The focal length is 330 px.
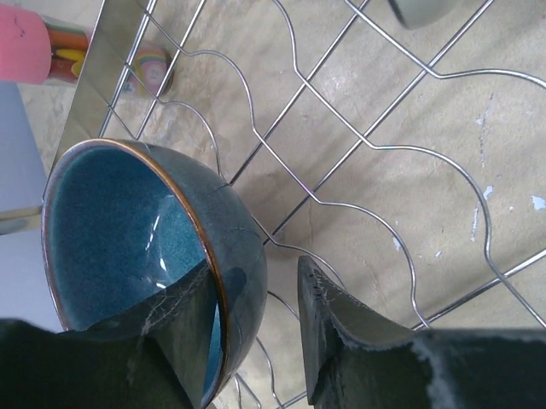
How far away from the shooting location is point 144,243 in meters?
0.221

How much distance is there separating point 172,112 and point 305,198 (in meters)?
0.143

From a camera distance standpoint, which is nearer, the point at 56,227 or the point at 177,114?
the point at 56,227

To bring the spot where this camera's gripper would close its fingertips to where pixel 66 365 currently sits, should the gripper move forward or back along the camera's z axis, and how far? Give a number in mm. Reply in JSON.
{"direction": "back", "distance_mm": 104}

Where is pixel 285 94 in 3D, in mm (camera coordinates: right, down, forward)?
(5, -76, 221)

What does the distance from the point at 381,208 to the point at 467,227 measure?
47mm

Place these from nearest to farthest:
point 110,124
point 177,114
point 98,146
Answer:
point 98,146, point 177,114, point 110,124

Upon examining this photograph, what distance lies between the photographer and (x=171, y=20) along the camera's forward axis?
0.860 feet

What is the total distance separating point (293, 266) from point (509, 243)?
0.132 m

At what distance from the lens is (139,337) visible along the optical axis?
61mm

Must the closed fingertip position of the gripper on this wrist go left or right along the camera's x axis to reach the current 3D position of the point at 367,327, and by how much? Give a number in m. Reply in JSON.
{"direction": "right", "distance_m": 0.028}

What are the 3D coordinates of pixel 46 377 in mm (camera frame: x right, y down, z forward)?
(-29, 21, 41)

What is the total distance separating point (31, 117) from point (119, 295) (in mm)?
358

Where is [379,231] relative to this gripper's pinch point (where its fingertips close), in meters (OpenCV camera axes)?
(0.070, -0.010, 0.055)

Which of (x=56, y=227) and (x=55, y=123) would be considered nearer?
(x=56, y=227)

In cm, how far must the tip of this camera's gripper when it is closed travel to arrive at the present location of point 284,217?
9.3

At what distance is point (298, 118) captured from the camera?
21.9cm

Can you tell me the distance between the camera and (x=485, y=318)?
0.179 m

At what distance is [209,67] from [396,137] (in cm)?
15.1

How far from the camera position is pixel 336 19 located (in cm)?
19.4

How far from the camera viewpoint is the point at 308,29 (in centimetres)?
20.4

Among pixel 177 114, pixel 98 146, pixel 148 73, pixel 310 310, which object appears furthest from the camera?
pixel 177 114

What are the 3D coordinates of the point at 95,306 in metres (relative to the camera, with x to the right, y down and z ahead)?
(-0.113, 0.062, 0.205)

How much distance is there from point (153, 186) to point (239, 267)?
0.097 m

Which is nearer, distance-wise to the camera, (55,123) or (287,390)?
(287,390)

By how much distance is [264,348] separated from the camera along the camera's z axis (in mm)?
272

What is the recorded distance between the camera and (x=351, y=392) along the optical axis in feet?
0.192
